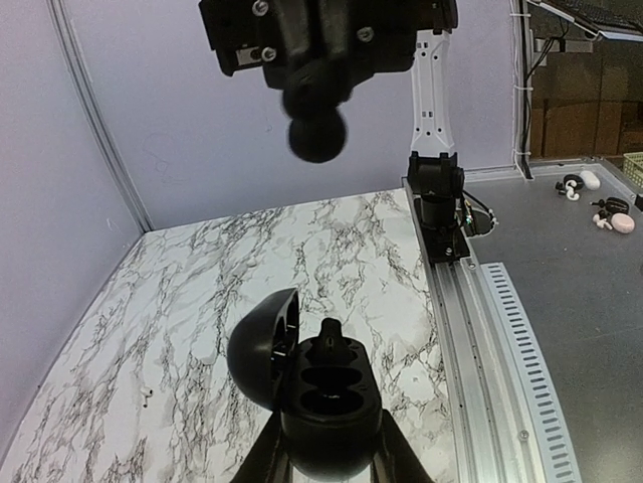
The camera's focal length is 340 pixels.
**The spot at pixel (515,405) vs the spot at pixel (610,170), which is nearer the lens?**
The spot at pixel (515,405).

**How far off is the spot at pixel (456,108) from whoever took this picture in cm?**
65.6 centimetres.

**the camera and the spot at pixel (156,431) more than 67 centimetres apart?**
No.

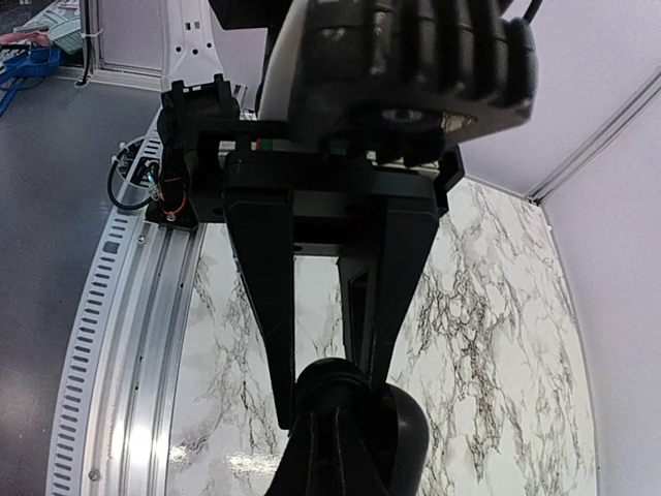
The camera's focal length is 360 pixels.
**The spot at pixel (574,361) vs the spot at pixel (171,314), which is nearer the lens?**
The spot at pixel (171,314).

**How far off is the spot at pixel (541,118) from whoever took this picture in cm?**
59.9 centimetres.

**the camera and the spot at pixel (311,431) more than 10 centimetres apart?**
No.

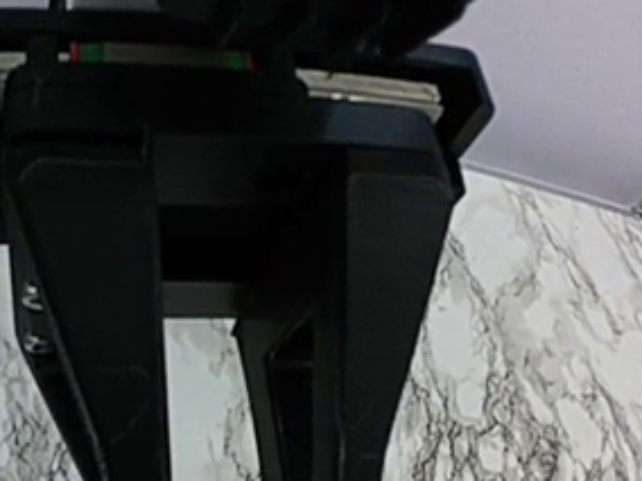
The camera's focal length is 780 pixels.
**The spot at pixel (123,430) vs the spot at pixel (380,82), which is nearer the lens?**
The spot at pixel (123,430).

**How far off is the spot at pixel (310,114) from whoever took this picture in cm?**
12.2 centimetres.

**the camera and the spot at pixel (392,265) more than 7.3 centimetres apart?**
Yes.

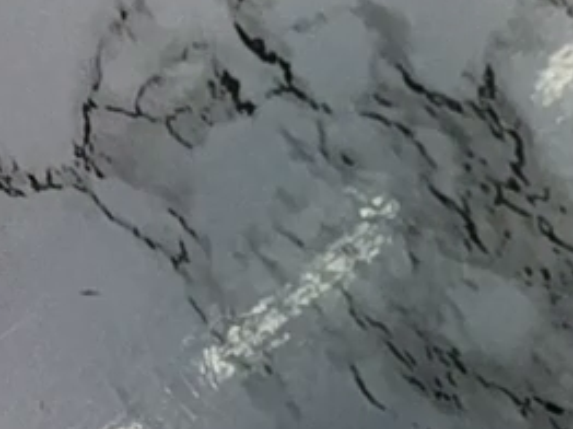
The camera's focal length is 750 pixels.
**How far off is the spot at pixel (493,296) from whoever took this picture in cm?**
9.7 centimetres.

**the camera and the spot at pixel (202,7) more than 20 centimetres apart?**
No.

